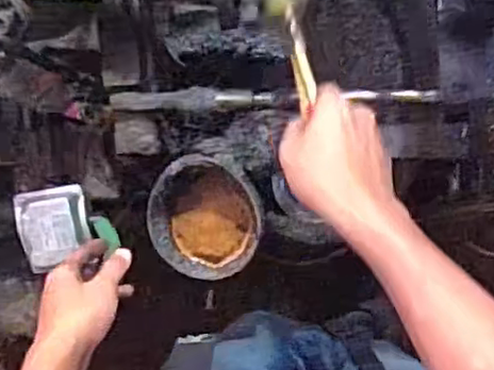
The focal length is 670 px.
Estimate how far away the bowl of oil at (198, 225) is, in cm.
72.4
